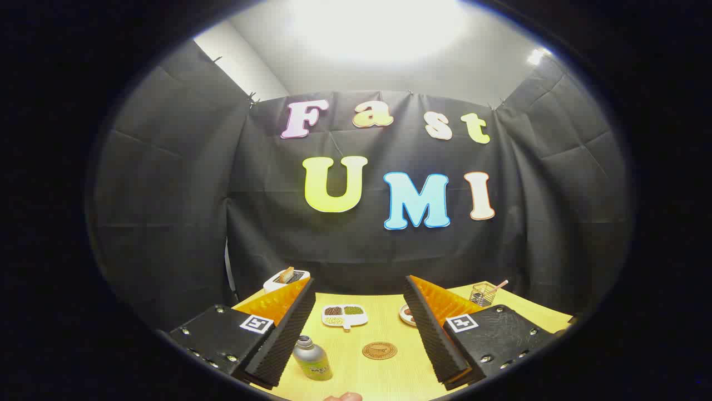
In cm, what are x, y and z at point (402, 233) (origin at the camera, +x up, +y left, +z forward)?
(-13.1, -18.0, 78.6)

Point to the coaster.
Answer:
[379,350]

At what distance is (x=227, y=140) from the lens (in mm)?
774

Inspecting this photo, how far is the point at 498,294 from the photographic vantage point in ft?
1.68

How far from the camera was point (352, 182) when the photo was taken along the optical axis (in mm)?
817

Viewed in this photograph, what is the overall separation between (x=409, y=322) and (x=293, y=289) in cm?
50.5

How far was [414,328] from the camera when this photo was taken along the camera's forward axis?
1.376 feet

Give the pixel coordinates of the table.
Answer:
(390,379)

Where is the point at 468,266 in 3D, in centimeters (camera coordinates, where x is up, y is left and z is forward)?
(-34.2, -54.3, 76.8)

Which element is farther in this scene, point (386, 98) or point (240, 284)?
point (386, 98)

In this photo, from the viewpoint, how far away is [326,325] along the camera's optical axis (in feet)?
1.47

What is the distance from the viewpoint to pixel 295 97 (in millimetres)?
924

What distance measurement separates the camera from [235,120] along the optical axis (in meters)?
0.81

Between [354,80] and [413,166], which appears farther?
[354,80]

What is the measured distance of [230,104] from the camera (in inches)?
28.70

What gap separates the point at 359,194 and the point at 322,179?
0.616 feet

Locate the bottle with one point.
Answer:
(312,360)

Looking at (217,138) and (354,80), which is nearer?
(217,138)

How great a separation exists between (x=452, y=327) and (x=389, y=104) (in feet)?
3.80

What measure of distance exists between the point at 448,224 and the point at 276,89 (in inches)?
85.48
